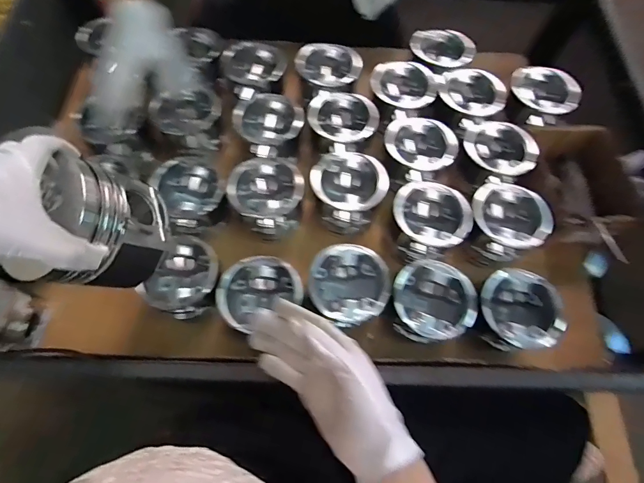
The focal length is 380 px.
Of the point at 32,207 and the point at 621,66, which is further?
the point at 621,66

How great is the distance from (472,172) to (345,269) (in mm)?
292

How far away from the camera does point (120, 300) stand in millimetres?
584

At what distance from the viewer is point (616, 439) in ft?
3.246

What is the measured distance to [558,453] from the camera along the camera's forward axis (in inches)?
20.52

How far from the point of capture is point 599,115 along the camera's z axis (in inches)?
28.39

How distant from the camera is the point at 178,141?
67.1cm

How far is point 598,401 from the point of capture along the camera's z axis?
3.357ft

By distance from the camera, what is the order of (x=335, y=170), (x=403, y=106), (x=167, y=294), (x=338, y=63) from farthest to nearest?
(x=338, y=63) → (x=403, y=106) → (x=335, y=170) → (x=167, y=294)

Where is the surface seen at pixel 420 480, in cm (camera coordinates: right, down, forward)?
(7.7, 18.8, 29.7)

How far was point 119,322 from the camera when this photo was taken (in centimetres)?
58.5

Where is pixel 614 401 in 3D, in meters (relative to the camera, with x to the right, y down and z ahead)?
(0.769, 0.421, 0.989)

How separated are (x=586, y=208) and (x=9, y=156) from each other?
75.8 cm

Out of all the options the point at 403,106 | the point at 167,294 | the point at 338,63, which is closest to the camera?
the point at 167,294

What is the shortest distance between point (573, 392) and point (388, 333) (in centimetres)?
85.5

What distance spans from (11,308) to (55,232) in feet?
1.125

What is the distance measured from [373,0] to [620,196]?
0.564m

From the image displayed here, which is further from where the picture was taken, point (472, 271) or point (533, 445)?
point (472, 271)

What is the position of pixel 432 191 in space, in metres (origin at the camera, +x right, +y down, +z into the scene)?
(0.178, -0.079, 0.603)

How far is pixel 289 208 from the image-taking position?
57.2 cm

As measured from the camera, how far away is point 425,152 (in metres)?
0.685

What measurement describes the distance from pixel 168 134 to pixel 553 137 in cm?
67.5

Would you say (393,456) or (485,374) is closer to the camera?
(393,456)
